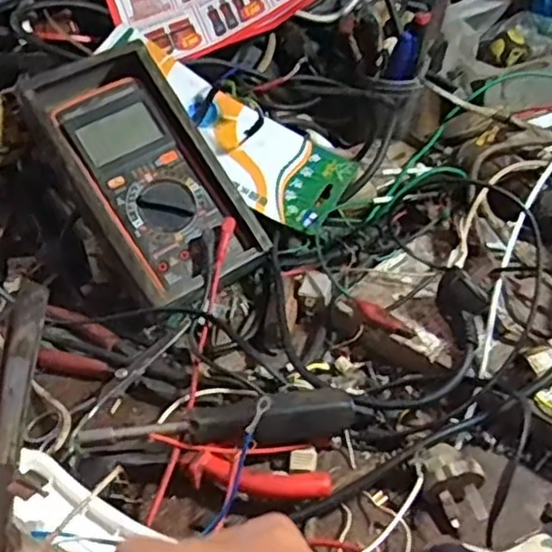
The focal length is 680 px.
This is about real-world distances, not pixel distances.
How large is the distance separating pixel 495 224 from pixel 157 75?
29.3 cm

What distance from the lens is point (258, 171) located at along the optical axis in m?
0.590

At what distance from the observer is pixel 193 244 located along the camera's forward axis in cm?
51.7

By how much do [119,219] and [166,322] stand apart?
8.6 cm

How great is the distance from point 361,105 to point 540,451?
40.1 cm

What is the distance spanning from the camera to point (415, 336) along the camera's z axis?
0.468 m

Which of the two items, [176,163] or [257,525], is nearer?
[257,525]

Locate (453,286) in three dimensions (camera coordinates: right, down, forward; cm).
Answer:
(12.2, 0.7, 47.1)

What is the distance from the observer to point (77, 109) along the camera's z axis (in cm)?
53.6

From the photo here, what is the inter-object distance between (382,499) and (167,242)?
242mm

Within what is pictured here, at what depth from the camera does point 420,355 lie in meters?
0.461

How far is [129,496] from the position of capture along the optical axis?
1.295 feet

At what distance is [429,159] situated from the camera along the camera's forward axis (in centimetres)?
65.8

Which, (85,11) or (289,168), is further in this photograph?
(85,11)

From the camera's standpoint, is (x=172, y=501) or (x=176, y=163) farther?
(x=176, y=163)

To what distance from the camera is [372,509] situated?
39.4cm

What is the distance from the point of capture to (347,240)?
22.54 inches

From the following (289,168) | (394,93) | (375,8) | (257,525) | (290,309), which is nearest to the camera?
(257,525)

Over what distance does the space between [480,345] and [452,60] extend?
331 mm

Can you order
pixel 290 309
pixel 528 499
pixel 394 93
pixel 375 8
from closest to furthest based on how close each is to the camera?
pixel 528 499 → pixel 290 309 → pixel 394 93 → pixel 375 8

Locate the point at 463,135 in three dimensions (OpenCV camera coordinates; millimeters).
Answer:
(180, -135, 658)

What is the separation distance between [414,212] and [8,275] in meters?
0.353

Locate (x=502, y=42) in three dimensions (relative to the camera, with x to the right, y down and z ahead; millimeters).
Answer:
(228, -235, 692)
